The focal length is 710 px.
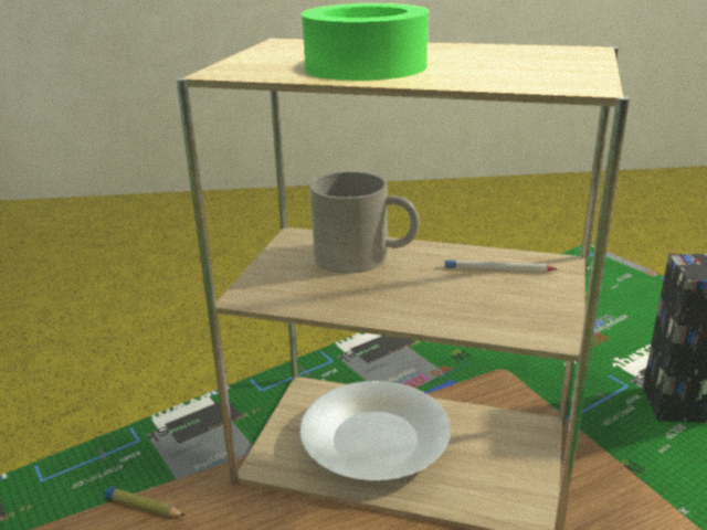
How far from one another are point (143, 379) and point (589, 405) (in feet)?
5.387

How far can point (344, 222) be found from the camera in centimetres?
75.9

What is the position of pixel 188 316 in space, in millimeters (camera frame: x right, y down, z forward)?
(-601, 187, 2593)

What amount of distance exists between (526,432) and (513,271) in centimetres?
23.5

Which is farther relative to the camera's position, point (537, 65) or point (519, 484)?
point (519, 484)

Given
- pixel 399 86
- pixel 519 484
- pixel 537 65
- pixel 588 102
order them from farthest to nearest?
pixel 519 484
pixel 537 65
pixel 399 86
pixel 588 102

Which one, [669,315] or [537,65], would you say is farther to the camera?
[669,315]

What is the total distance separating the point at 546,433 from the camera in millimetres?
889

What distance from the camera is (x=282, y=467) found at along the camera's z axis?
846mm

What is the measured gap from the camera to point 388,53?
0.592m

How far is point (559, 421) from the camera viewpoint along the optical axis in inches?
35.79

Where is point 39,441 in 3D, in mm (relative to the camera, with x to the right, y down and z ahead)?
(-884, 495, 2002)

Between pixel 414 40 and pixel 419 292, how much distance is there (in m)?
0.262

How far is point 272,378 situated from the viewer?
3.344 ft

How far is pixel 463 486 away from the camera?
0.812m

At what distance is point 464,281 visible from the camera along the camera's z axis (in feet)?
2.510

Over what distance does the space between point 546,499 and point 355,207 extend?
38.8cm

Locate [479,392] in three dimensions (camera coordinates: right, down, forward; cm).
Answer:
(17.4, 17.5, 97.7)

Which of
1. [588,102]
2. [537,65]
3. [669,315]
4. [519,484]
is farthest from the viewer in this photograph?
[669,315]

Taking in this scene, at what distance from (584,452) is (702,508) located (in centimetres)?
13.8

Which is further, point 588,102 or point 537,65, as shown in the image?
point 537,65

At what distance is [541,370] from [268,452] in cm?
41.0

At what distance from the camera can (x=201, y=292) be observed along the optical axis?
2.754m
